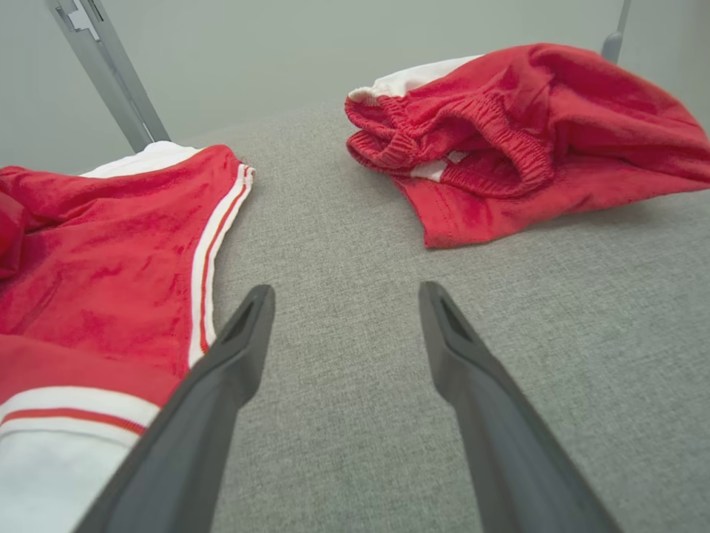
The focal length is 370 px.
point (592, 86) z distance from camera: 19 centimeters.
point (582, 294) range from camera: 18 centimeters.
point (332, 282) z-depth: 20 centimeters.
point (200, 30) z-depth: 59 centimeters.
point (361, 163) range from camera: 26 centimeters.
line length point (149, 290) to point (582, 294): 23 centimeters.
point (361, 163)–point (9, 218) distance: 23 centimeters.
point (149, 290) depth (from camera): 20 centimeters.
